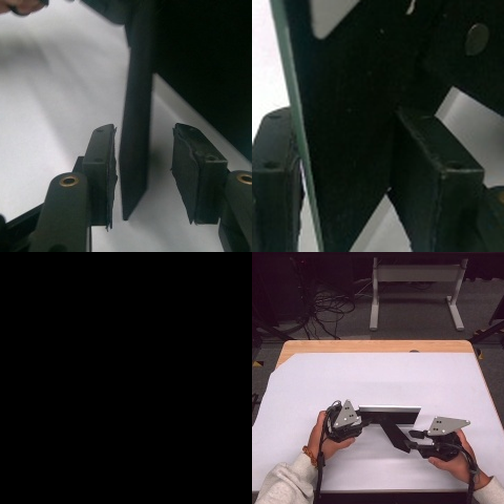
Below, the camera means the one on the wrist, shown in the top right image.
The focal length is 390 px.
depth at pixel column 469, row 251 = 8.0 cm
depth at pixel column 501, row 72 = 12.7 cm
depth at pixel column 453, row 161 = 8.3 cm
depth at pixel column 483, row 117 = 20.5 cm
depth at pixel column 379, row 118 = 10.1 cm
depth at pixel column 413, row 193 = 9.0 cm
